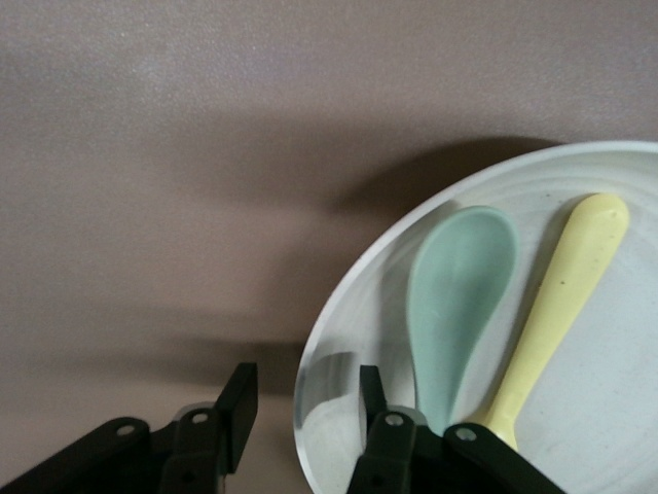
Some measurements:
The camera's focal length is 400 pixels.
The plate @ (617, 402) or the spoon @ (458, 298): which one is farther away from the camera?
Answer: The plate sits farther back.
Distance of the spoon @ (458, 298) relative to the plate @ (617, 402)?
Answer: About 10.5 cm, straight-line.
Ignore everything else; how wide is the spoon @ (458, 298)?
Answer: Something like 3.3 cm.
